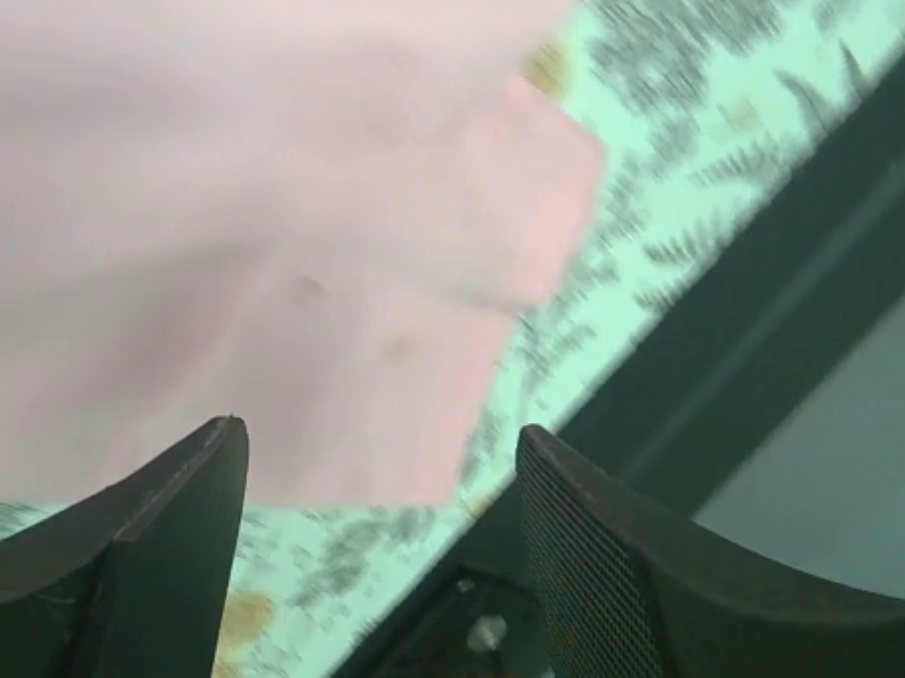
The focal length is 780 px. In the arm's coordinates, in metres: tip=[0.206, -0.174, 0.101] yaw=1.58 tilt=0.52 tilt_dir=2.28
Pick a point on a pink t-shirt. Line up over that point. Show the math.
Pink t-shirt: at (160, 158)
Where the gripper would land: (251, 254)
Offset right in the picture ≈ -0.022 m
Offset up in the picture ≈ 0.030 m
Picture right, in the arm's axes = (cos(yaw), sin(yaw)) = (cos(1.58), sin(1.58)) = (-0.009, 1.000)
Picture up, in the arm's axes = (-sin(yaw), cos(yaw)) = (-1.000, -0.009)
Move = offset right × picture right + offset up × picture up = -0.022 × (-0.009, 1.000) + 0.030 × (-1.000, -0.009) = (-0.030, -0.022) m
Target = tip + move = (0.206, -0.174) + (-0.030, -0.022) = (0.176, -0.196) m
Length of the move = √((-0.030)² + (-0.022)²) = 0.037 m
Lined up to begin with (within 0.02 m)? 0.037 ≥ 0.02, so no
